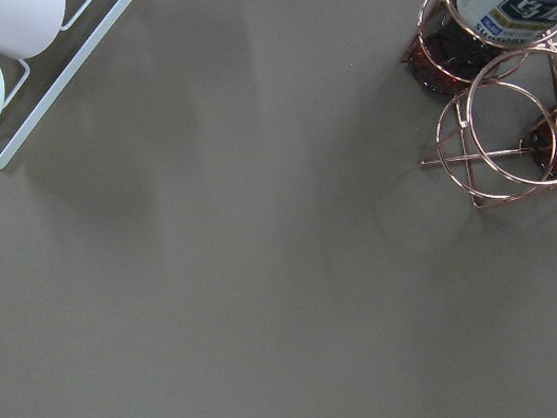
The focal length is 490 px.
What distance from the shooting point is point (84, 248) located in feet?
1.353

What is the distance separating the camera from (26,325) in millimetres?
404

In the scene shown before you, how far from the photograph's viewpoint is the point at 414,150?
0.420 metres

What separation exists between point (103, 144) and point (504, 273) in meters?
0.355

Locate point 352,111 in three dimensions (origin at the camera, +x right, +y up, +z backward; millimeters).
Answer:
(64, 84, -425)

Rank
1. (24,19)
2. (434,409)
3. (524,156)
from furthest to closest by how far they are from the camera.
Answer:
(524,156) → (434,409) → (24,19)

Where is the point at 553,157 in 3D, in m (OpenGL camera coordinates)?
(0.203, 0.038, -0.367)

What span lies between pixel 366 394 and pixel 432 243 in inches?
5.26

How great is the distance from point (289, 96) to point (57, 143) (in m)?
0.205

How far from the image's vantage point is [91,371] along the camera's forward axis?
39.9cm

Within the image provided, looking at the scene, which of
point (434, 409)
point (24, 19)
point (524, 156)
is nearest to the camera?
point (24, 19)

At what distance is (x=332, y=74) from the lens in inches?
16.92

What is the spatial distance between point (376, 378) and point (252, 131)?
229 millimetres

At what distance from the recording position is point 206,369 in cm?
39.9

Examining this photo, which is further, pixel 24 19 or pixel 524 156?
pixel 524 156

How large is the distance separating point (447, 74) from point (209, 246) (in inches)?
9.04

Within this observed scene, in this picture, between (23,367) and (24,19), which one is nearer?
(24,19)

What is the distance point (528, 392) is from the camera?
0.394m

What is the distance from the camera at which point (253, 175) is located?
0.419m

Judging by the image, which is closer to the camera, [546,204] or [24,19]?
[24,19]

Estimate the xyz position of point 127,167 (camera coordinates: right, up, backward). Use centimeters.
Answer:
(-13.0, 3.6, -42.1)

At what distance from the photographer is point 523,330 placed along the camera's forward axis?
0.401 m

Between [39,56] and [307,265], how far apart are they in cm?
29.7
